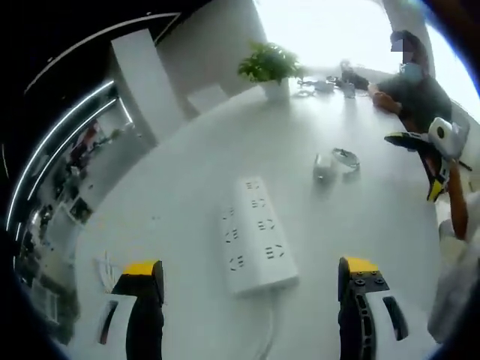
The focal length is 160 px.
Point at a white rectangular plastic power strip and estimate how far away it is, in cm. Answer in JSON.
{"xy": [253, 233], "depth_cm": 21.6}
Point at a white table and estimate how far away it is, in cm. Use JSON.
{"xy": [180, 187], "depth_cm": 40.8}
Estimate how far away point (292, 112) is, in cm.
57.6
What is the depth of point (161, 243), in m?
0.285
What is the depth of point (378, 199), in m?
0.212
